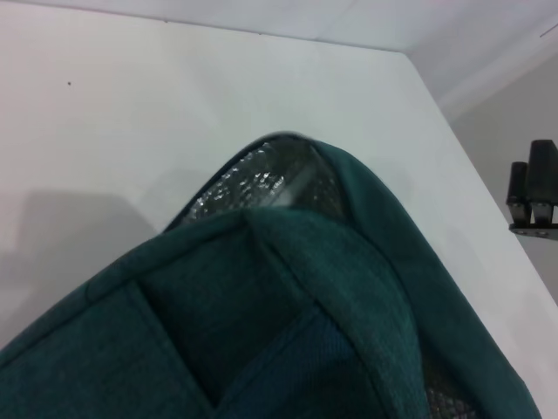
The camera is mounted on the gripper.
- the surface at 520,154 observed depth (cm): 154
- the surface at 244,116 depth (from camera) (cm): 50
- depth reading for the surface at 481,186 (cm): 83
